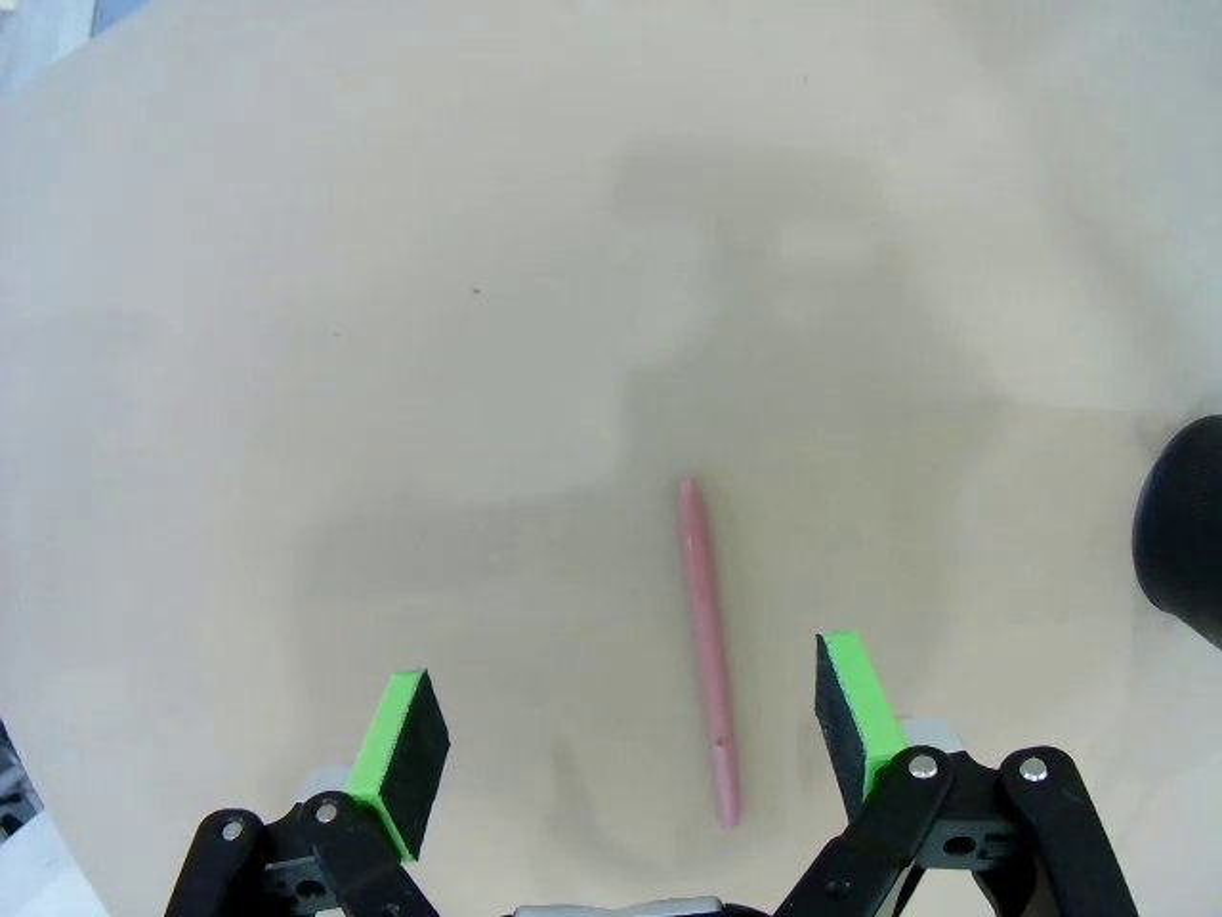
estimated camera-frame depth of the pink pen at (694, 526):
0.227 m
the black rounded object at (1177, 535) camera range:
0.184 m
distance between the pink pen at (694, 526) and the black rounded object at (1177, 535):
0.174 m
